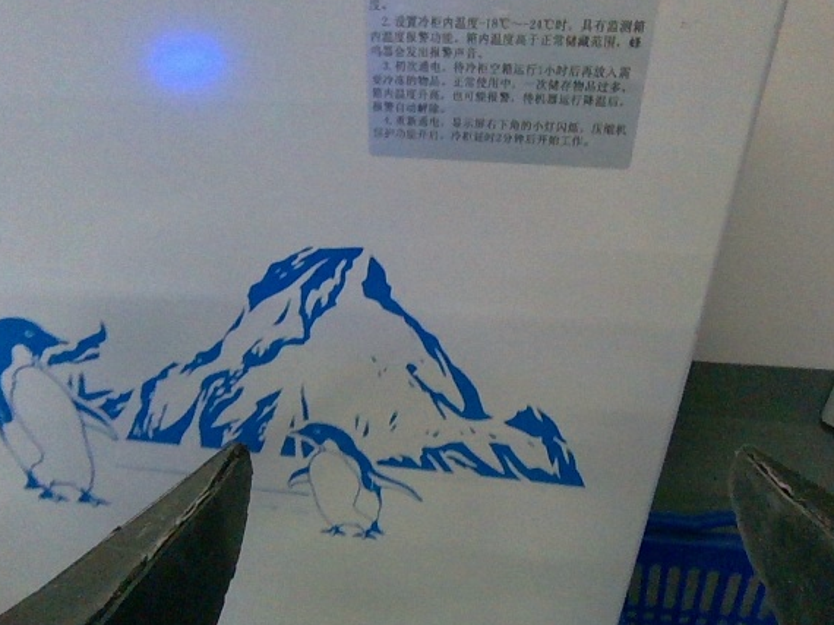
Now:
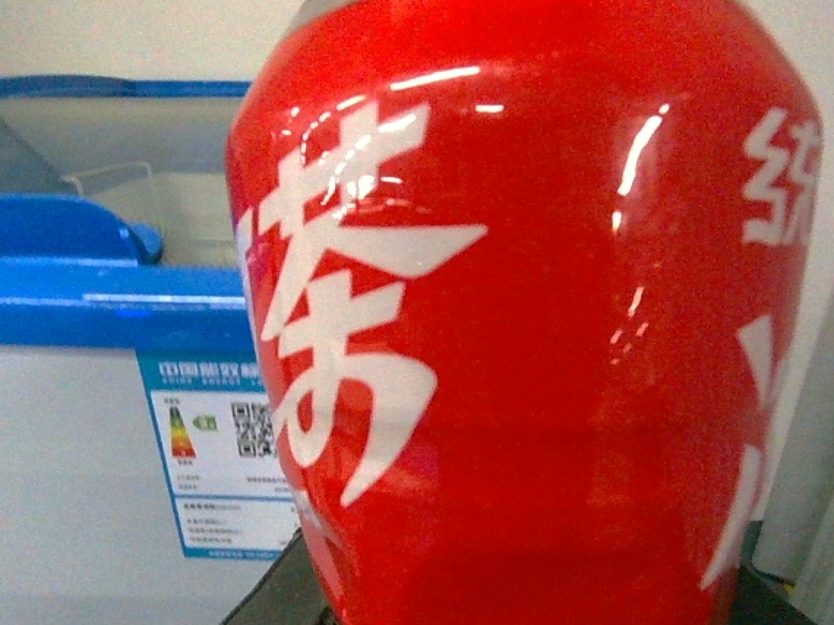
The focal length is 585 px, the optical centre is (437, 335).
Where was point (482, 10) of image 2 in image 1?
out of view
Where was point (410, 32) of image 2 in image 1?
out of view
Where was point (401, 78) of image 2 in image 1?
out of view
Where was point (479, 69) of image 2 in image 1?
out of view
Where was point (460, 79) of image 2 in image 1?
out of view
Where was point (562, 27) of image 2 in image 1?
out of view
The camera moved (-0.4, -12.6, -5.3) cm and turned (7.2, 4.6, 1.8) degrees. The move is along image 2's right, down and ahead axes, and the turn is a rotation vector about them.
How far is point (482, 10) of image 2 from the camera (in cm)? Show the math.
Match in image 1: out of view, so can't triangulate
Estimated depth ~ 5.6 cm
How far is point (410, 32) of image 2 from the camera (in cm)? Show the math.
Match in image 1: out of view, so can't triangulate
Estimated depth ~ 5.7 cm
